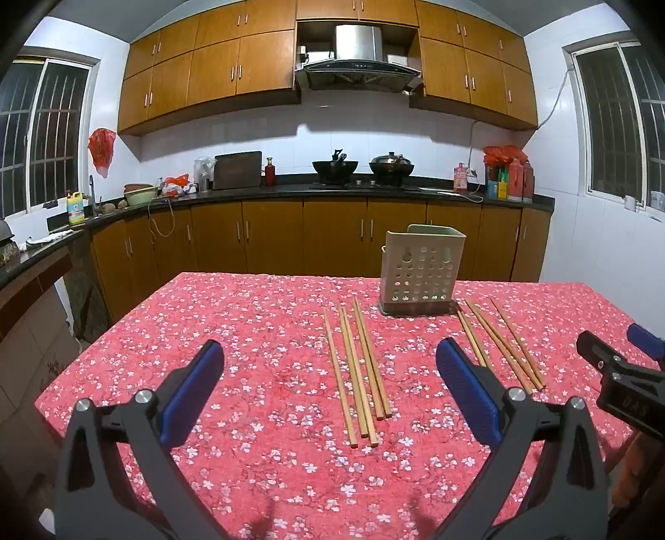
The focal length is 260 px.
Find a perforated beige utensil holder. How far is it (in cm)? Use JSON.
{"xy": [421, 257], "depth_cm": 38.9}
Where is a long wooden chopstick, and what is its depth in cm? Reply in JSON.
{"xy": [513, 364], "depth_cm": 27.8}
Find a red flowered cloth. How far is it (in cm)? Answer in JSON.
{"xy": [269, 458], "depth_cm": 18.1}
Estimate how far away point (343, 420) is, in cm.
22.8
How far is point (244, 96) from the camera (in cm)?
143.8
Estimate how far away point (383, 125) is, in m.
1.81
